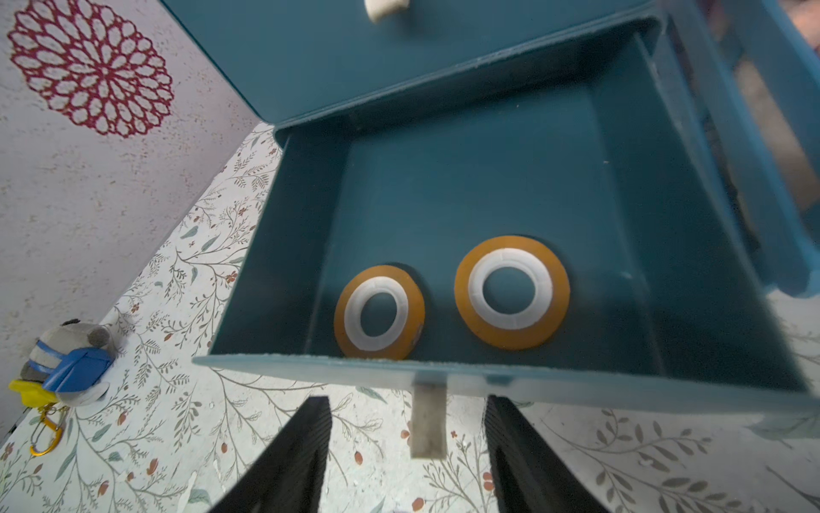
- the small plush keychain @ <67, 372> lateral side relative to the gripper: left
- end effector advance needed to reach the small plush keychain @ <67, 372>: 16.2 cm
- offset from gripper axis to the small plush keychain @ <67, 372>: left: 37.9 cm, down: 16.7 cm
